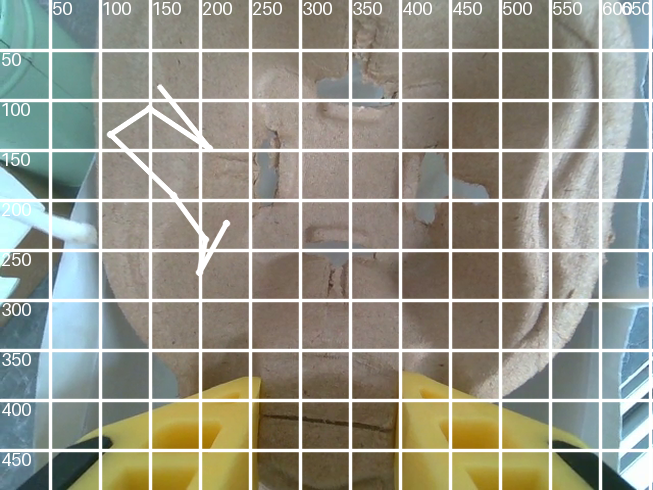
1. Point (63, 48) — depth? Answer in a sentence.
Point (63, 48) appears at a camera distance of 260 millimetres.
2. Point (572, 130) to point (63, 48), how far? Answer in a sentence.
The distance separating point (572, 130) and point (63, 48) is roughly 302 millimetres.
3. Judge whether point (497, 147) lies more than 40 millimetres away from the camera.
yes
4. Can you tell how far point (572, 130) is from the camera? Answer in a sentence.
In camera coordinates, point (572, 130) has a depth of 82 millimetres.
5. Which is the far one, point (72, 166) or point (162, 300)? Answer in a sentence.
Comparing point (162, 300) and point (72, 166), the more distant object is point (72, 166).
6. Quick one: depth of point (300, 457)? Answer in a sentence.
The distance between the lens and point (300, 457) is 84 millimetres.
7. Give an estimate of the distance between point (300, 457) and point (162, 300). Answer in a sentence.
The Euclidean distance from point (300, 457) to point (162, 300) measures 46 millimetres.
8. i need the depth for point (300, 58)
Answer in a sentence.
The distance between the lens and point (300, 58) is 97 millimetres.
